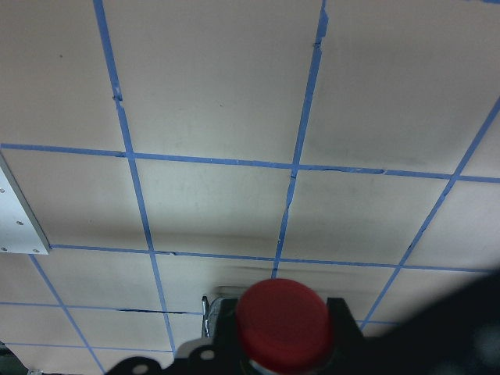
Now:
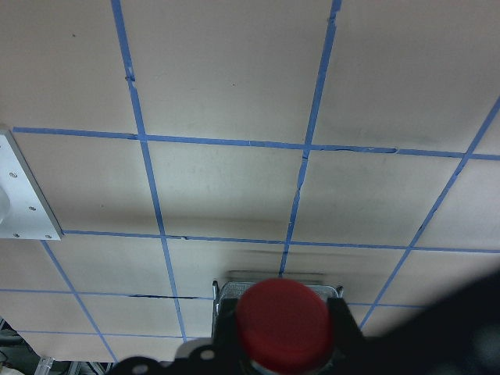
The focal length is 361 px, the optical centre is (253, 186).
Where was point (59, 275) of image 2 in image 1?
[47, 288]
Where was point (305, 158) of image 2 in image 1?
[293, 177]
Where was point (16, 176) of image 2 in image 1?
[3, 191]
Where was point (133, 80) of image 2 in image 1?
[120, 99]
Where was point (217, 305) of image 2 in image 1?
[207, 319]
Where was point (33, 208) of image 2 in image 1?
[21, 223]
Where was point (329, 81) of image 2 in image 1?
[316, 103]
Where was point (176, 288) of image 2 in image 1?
[166, 303]
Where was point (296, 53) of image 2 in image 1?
[283, 76]
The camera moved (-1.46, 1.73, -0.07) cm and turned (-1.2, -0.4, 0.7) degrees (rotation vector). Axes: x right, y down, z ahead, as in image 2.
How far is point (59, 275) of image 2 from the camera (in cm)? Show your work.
Same point in image 1: (47, 288)
Lens distortion: small
Without the rotation = (47, 288) rotated by (1.2, 0.4, -0.7) degrees = (53, 282)
Parallax in y = 282 - 275 = 7 px, too small to triangulate
Depth by eye ≈ 80.0 cm
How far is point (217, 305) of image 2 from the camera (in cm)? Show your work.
Same point in image 1: (207, 319)
Lens distortion: small
Without the rotation = (207, 319) rotated by (1.2, 0.4, -0.7) degrees = (211, 311)
Parallax in x = 211 - 217 = -6 px, too small to triangulate
Depth by eye ≈ 82.0 cm
